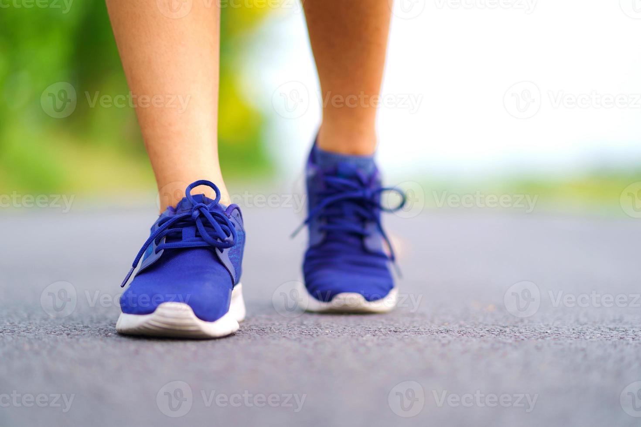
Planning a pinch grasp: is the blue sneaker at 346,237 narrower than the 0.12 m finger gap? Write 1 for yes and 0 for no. 1
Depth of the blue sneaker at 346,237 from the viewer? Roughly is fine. About 86 cm.
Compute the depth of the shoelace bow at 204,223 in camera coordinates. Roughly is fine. It's 71 cm away.
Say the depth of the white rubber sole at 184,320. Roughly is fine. Its depth is about 63 cm.
